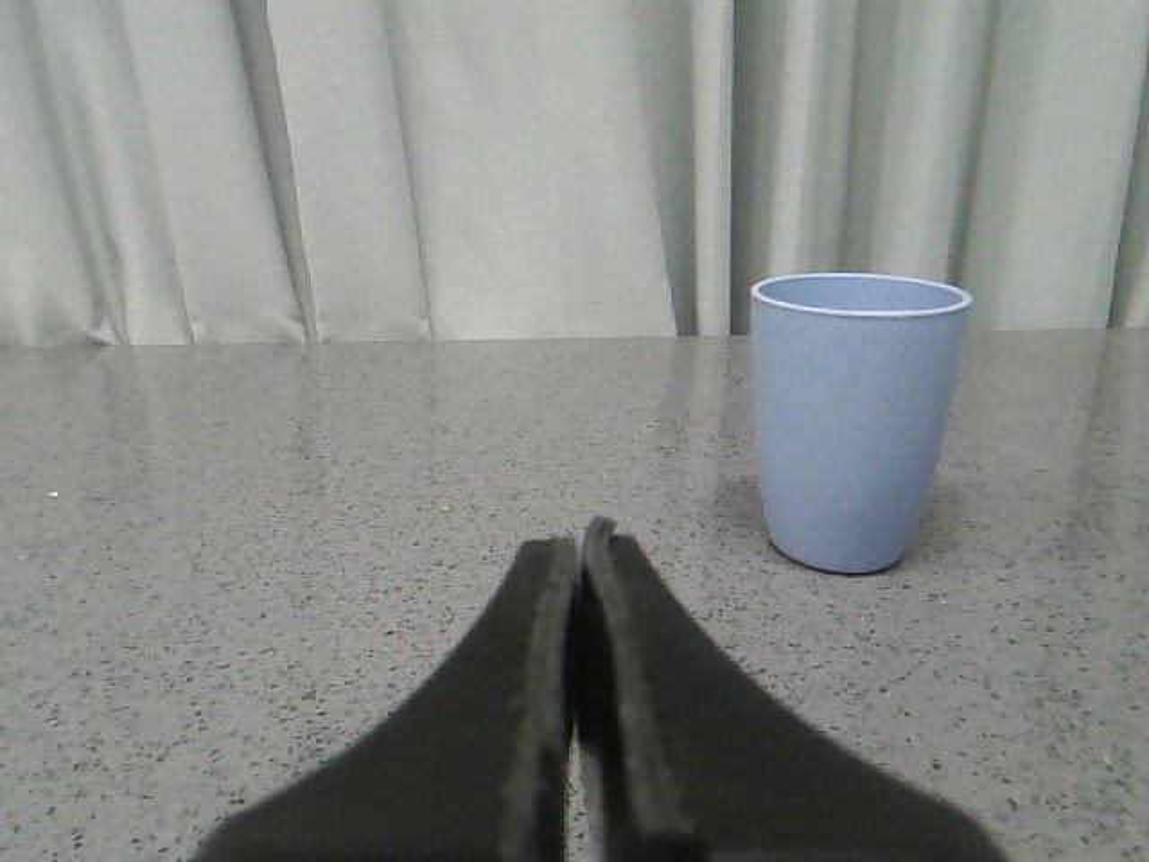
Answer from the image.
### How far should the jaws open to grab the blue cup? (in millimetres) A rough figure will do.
69mm.

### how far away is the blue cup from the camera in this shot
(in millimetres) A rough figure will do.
310mm.

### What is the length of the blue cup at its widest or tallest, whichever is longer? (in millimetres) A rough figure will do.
121mm.

